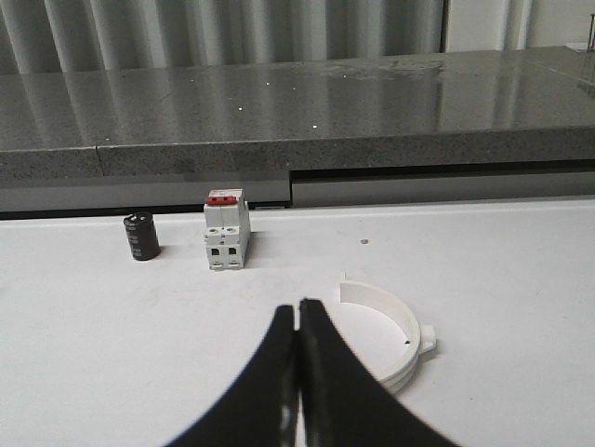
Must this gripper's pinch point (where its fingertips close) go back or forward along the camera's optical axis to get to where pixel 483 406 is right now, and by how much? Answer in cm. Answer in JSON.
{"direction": "forward", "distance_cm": 19.8}

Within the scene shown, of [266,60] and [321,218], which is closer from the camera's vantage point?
[321,218]

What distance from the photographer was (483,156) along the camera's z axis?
1.775 ft

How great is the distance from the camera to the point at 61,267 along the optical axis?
50.5 cm

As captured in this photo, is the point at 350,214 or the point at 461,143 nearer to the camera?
the point at 461,143

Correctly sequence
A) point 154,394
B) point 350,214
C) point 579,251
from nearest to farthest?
point 154,394 < point 579,251 < point 350,214

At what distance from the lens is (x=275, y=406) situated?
0.070m

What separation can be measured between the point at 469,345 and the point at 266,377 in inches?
13.00

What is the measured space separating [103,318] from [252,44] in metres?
0.798

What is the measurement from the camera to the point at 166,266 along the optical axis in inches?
19.47

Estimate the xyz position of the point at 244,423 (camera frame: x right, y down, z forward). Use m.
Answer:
(-0.007, 0.030, 0.066)

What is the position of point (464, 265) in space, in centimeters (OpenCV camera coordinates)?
(17.1, 5.3, 46.4)

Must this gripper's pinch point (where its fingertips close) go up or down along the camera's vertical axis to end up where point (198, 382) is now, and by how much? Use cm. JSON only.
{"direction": "down", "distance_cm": 9.6}

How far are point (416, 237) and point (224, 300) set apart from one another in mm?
228

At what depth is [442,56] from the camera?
100.1 cm

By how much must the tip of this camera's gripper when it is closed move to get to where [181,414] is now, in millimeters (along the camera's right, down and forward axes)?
(-82, 109, 206)

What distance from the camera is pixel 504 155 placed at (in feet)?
1.772

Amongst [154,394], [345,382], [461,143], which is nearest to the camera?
[345,382]

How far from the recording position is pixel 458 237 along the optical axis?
0.512 metres

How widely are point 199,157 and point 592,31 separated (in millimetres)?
958

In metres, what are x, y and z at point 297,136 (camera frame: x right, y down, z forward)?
(0.004, -0.092, 0.552)

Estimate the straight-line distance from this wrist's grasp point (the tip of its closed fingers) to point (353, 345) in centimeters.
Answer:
27.1

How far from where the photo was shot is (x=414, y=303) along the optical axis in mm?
416

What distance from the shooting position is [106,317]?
42.4 centimetres

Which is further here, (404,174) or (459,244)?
(404,174)

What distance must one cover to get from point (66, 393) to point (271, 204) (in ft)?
1.084

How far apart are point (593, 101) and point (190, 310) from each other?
580 mm
